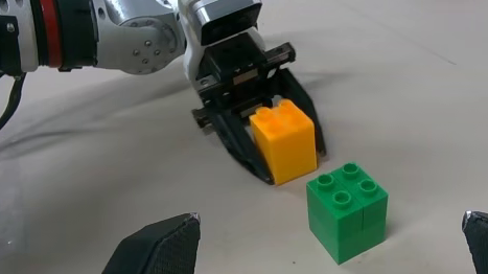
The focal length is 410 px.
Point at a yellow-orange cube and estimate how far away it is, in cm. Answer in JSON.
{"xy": [282, 129], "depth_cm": 25.3}
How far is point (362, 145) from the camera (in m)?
0.287
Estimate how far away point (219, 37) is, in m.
0.277
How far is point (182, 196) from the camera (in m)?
0.268
